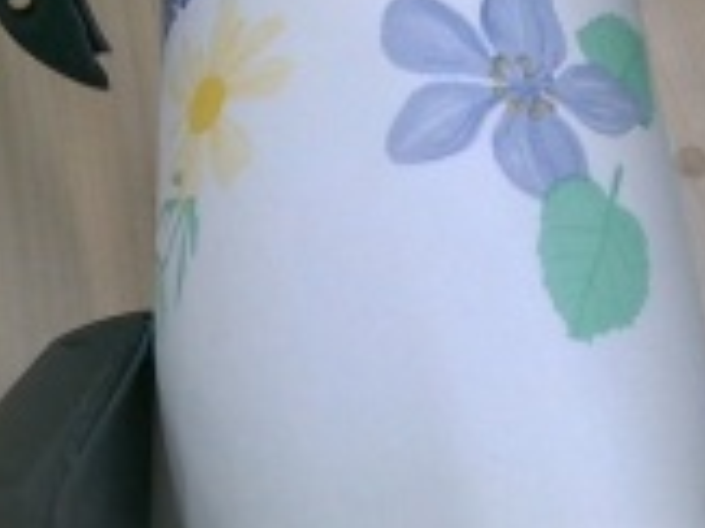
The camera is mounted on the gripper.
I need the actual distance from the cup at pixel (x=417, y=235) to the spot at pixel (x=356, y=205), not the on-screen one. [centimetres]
0.5 cm.
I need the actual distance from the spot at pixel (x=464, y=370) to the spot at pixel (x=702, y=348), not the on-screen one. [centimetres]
2.3 cm.
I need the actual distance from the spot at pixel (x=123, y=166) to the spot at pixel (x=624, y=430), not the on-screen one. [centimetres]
13.4 cm.
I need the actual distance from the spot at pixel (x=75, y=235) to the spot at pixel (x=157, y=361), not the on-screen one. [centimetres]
10.4 cm.
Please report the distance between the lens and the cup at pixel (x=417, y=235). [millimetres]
65 mm.
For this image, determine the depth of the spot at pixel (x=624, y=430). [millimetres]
63 mm.
